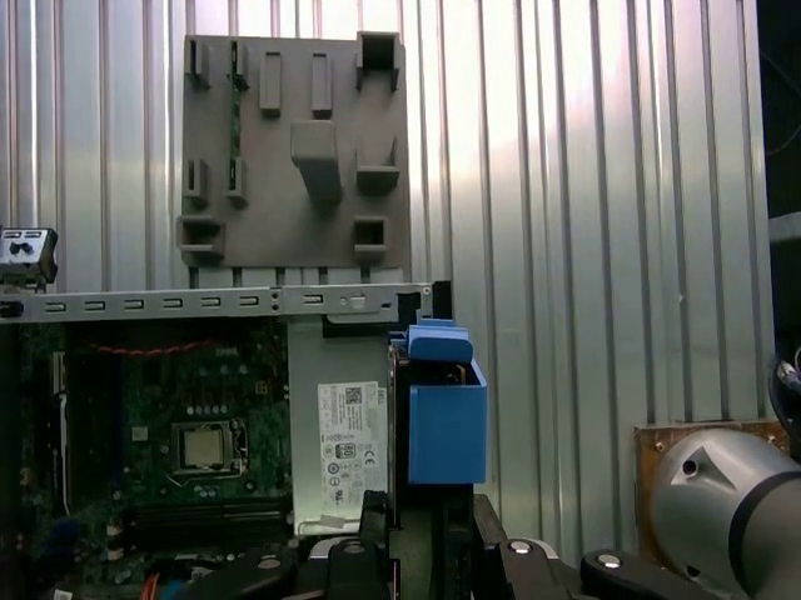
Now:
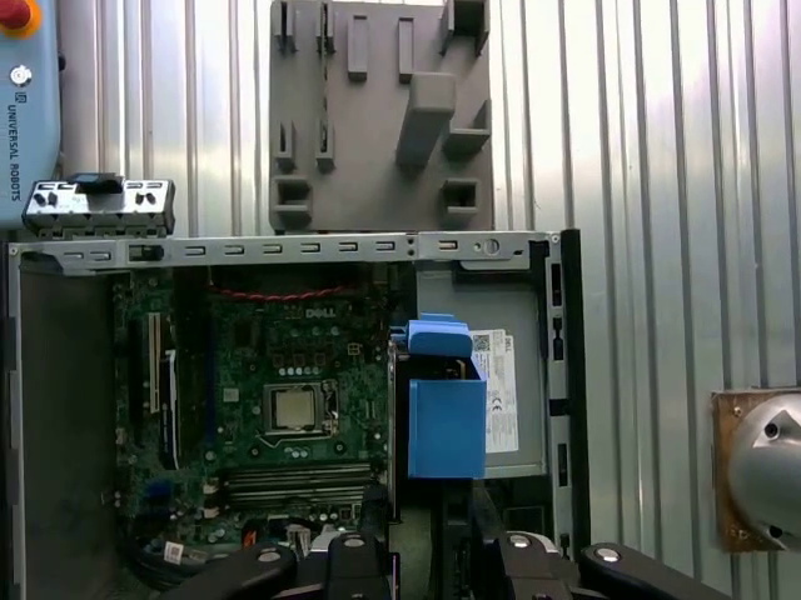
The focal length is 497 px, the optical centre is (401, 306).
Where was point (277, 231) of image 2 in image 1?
[189, 268]
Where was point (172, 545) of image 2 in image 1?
[60, 593]
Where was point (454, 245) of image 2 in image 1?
[320, 299]
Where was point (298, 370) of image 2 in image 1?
[206, 409]
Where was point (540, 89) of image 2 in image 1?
[458, 122]
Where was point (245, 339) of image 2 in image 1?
[154, 377]
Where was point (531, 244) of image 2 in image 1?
[400, 296]
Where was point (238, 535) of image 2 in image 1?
[143, 576]
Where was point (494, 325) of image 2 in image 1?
[367, 377]
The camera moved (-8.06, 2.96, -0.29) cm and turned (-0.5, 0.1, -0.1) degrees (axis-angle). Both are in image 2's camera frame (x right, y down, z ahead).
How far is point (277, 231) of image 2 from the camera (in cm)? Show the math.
In image 1: (189, 268)
Lens distortion: small
Without the rotation = (189, 268) rotated by (0.5, -0.1, 0.1) degrees = (188, 263)
Parallax in x = 188 - 277 = -89 px
Pixels from centre = 188 - 401 = -213 px
Depth = (focal length * move right - pixels from centre * move ahead) / parallax = (497 * (-8.06) - (-213) * (-0.29)) / (-89) = (-4005.82 - 61.77) / (-89) = -4067.59 / (-89) = 45.7 cm
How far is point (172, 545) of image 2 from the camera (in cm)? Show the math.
In image 1: (60, 593)
Lens distortion: small
Without the rotation = (60, 593) rotated by (0.5, -0.1, 0.1) degrees = (60, 587)
Parallax in x = 60 - 172 = -112 px
Pixels from centre = 60 - 401 = -341 px
Depth = (focal length * move right - pixels from centre * move ahead) / parallax = (497 * (-8.06) - (-341) * (-0.29)) / (-112) = (-4005.82 - 98.89) / (-112) = -4104.71 / (-112) = 36.6 cm
